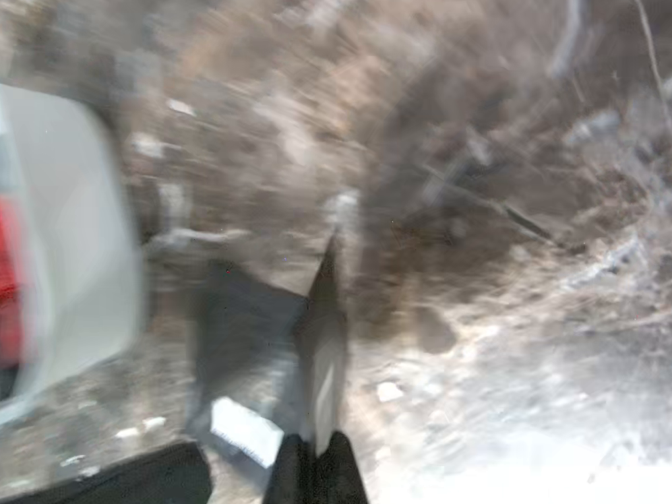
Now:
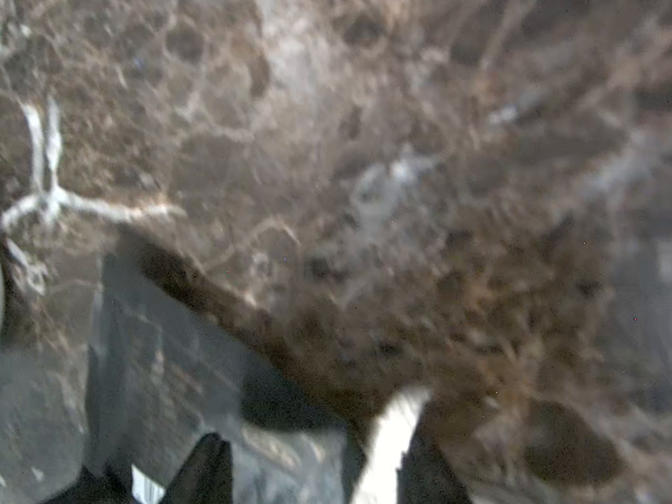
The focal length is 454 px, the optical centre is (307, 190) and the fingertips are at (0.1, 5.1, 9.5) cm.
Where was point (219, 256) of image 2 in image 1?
[263, 254]
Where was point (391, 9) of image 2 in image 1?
[335, 125]
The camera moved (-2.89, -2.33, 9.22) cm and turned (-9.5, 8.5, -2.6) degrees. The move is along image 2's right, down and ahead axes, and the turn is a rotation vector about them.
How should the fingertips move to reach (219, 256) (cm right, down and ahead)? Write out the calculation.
Same point in image 1: (263, 254)
Lens distortion: small
With the camera's turn undone = (263, 254) rotated by (9.5, -8.5, 2.6) degrees = (193, 175)
Shift in y = 175 - 256 = -81 px
Pixels from centre = 175 - 190 = -15 px
Depth = (focal length * move down - pixels from centre * move ahead) / shift = (454 * (-2.33) - (-15) * 9.22) / (-81) = (-1057.82 - (-138.3)) / (-81) = -919.52 / (-81) = 11.4 cm
Right of the camera ~ -2.2 cm
Down from the camera ~ 1.5 cm
From the fingertips = (right, down, depth) - fingertips = (-2.2, 1.5, 11.4) - (0.1, 5.1, 9.5) = (-2.3, -3.6, 1.9) cm
Between the fingers? no
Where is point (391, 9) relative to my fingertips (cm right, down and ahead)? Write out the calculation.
Same point in image 1: (335, 125)
Lens distortion: small
With the camera's turn undone = (335, 125) rotated by (9.5, -8.5, 2.6) degrees = (272, 45)
Shift in x = 272 - 391 = -119 px
Pixels from centre = 272 - 307 = -35 px
Depth = (focal length * move right - pixels from centre * move ahead) / shift = (454 * (-2.89) - (-35) * 9.22) / (-119) = (-1312.06 - (-322.7)) / (-119) = -989.36 / (-119) = 8.3 cm
Right of the camera ~ 1.5 cm
Down from the camera ~ -3.1 cm
From the fingertips = (right, down, depth) - fingertips = (1.5, -3.1, 8.3) - (0.1, 5.1, 9.5) = (1.4, -8.2, -1.2) cm
Between the fingers? no
